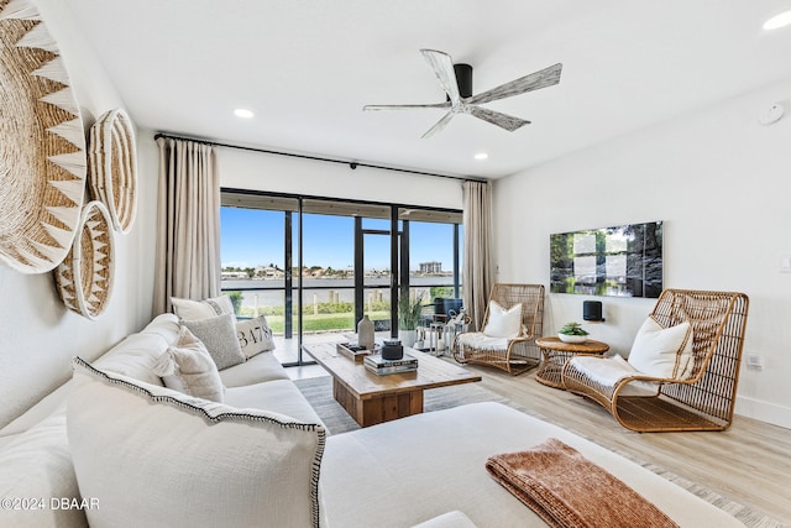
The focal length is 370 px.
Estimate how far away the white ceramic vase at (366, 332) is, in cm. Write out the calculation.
Edges: (366, 314), (365, 350)
Real size ≈ 30.5 cm
Apparent size = √((366 − 365)² + (350 − 314)²) = 36 px
Distance = focal length × real size ÷ apparent size = 370 × 30.5 ÷ 36 = 313.5 cm
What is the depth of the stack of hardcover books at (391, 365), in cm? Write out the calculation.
Edges: (364, 365), (418, 365)
Real size ≈ 39.1 cm
Apparent size = 418 − 364 = 54 px
Distance = focal length × real size ÷ apparent size = 370 × 39.1 ÷ 54 = 267.9 cm
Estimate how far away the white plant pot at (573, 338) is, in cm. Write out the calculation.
Edges: (557, 336), (587, 339)
Real size ≈ 30.8 cm
Apparent size = √((587 − 557)² + (339 − 336)²) = 30 px
Distance = focal length × real size ÷ apparent size = 370 × 30.8 ÷ 30 = 379.9 cm
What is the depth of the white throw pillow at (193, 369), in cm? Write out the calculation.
Edges: (160, 355), (223, 400)
Real size ≈ 31.8 cm
Apparent size = √((223 − 160)² + (400 − 355)²) = 77 px
Distance = focal length × real size ÷ apparent size = 370 × 31.8 ÷ 77 = 152.8 cm
